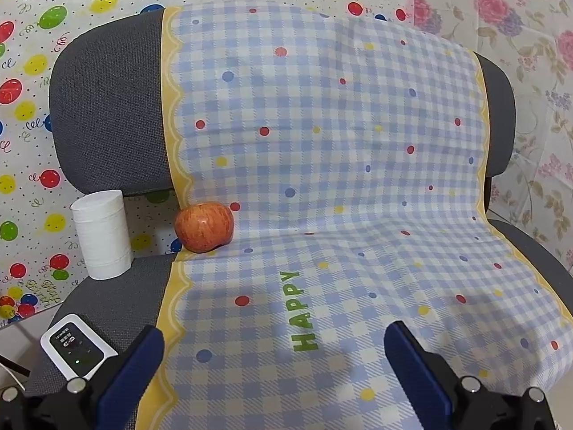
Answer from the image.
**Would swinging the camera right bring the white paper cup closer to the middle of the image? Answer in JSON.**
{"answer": "no"}

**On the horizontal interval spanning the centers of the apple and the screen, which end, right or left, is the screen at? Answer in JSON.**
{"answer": "left"}

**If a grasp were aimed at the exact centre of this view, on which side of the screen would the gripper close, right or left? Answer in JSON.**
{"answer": "right"}

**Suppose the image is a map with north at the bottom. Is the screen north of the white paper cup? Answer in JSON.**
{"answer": "yes"}

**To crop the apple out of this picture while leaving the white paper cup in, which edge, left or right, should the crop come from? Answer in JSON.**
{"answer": "right"}

